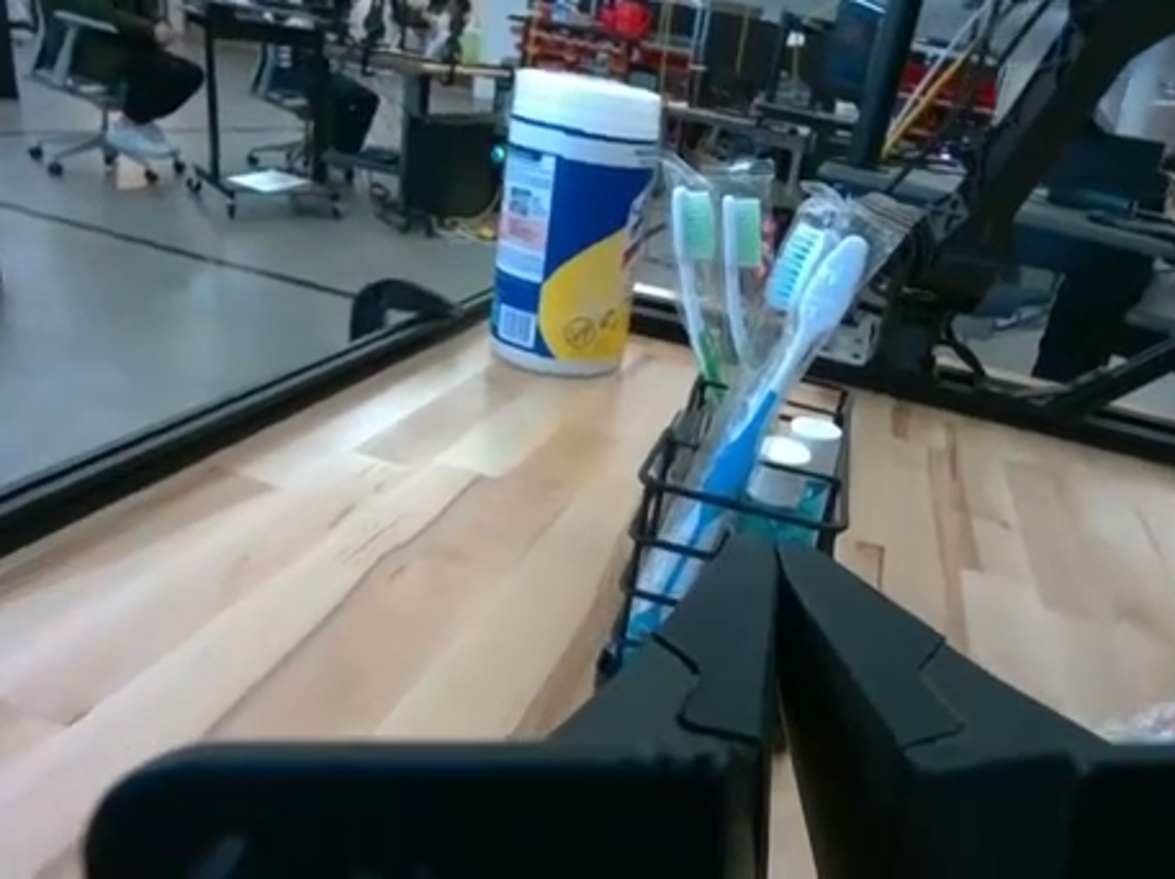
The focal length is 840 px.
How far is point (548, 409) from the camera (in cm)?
63.4
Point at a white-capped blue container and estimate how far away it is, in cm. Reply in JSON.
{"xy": [582, 134], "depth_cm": 61.8}
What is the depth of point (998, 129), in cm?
62.0
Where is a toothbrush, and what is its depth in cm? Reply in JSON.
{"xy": [811, 289], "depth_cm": 28.9}
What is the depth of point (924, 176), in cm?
69.2
